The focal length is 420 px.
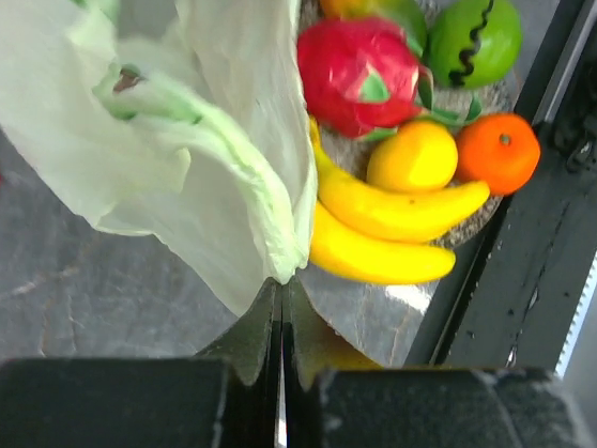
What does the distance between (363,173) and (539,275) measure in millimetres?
216

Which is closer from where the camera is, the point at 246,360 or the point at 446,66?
the point at 246,360

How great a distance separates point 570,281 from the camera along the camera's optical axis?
0.439 meters

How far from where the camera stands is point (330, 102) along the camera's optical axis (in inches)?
12.43

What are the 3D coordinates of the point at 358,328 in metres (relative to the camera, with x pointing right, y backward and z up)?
(0.055, -0.380, -0.095)

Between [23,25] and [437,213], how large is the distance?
0.278m

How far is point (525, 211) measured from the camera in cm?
44.1

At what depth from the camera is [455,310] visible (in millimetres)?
412

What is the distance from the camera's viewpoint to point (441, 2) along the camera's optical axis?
453mm

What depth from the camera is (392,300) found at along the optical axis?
0.392 metres

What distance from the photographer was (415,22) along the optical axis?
14.63 inches

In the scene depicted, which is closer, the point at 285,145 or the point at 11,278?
the point at 285,145

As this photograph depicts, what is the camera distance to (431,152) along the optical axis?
1.125ft

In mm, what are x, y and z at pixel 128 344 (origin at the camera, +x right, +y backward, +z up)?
(-136, -331, -97)

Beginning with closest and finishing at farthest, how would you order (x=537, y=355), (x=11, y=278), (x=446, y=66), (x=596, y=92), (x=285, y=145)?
(x=285, y=145) < (x=11, y=278) < (x=446, y=66) < (x=537, y=355) < (x=596, y=92)

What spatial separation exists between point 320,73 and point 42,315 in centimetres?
28.2

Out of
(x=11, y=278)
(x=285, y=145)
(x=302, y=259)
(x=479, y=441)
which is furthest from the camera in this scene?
(x=11, y=278)

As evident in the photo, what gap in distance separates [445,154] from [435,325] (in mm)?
165

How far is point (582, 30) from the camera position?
498mm

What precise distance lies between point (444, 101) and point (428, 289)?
0.188 metres

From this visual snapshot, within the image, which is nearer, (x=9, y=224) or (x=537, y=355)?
(x=9, y=224)

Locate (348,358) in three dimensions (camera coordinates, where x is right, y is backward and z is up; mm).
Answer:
(9, -79, -26)

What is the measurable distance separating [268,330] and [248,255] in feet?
0.203
